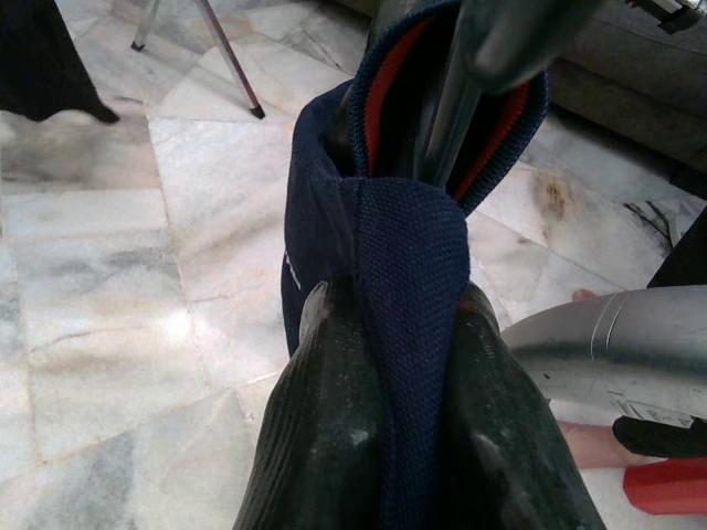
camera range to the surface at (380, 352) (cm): 6
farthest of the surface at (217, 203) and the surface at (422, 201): surface at (217, 203)
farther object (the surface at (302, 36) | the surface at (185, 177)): surface at (302, 36)
